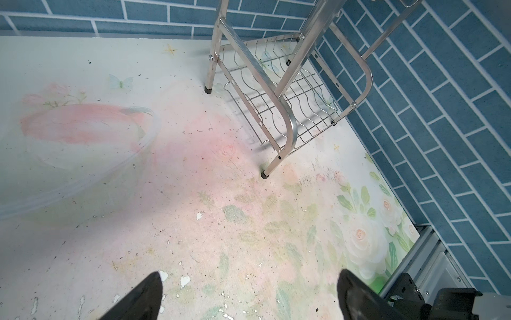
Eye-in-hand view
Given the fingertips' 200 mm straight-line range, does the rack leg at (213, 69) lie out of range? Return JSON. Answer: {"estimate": true}
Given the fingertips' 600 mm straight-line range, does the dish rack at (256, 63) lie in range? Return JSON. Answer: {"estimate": true}
